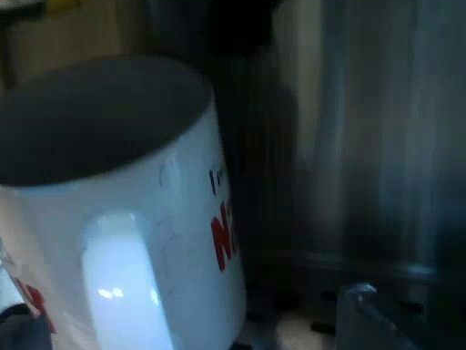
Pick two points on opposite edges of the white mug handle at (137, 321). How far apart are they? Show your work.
True span ≈ 1.5 cm
Edge pixels: (96, 332), (164, 315)
Span in the image = √((164 − 96)² + (332 − 315)²) = 70 px
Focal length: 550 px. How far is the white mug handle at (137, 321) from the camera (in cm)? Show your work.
Distance from the camera = focal length × true span ÷ span in the image = 550 × 1.5 ÷ 70 = 11.8 cm
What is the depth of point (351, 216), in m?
0.212
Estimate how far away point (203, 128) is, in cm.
15.7
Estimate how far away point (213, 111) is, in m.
0.165
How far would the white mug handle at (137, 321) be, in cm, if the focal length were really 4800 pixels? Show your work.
Distance from the camera = focal length × true span ÷ span in the image = 4800 × 1.5 ÷ 70 = 102.9 cm
